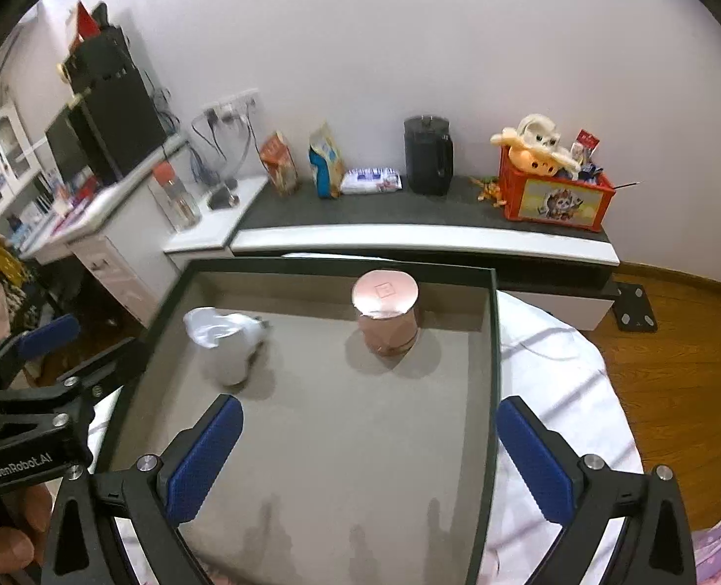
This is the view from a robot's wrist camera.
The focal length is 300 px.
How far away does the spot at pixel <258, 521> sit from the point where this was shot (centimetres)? 15.9
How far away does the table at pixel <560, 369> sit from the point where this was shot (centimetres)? 19.5
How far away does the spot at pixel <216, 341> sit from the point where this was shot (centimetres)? 20.0
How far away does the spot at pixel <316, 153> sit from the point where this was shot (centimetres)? 82.0
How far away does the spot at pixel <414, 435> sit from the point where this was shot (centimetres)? 18.8
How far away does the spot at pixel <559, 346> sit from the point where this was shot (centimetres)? 20.9
